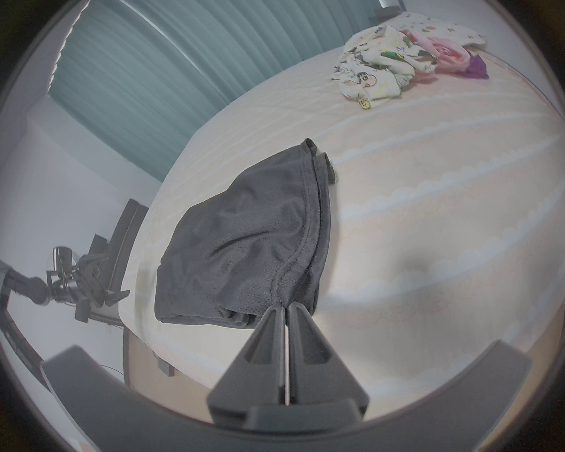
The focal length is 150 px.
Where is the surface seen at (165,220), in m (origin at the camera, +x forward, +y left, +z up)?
(0.406, 0.363, 0.018)

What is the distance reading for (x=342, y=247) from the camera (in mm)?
131

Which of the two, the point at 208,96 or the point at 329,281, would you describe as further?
the point at 208,96

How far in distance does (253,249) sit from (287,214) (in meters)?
0.05

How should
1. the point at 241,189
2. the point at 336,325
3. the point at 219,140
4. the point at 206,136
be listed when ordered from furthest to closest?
the point at 206,136 → the point at 219,140 → the point at 241,189 → the point at 336,325

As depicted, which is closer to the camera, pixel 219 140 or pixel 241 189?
pixel 241 189

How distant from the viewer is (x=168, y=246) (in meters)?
0.27

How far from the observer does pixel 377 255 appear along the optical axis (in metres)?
0.11

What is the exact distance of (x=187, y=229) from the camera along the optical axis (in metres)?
0.24

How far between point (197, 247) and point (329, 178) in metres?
0.19

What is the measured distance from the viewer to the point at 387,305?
92 mm

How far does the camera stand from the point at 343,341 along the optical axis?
0.10 meters

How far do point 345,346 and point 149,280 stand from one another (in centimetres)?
46.4

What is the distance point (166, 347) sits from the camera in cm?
18.2

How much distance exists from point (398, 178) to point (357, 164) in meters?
0.05

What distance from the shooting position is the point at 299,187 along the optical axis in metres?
0.16

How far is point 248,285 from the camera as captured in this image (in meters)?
0.13

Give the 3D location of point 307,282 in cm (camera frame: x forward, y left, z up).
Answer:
(11.8, -2.0, -4.5)

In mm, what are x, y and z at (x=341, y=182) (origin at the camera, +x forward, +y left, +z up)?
(161, -67, 49)

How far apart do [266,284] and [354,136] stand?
0.21m

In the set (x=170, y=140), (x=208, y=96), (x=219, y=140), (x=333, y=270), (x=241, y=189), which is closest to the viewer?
(x=333, y=270)

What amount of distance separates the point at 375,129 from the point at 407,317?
0.720 feet
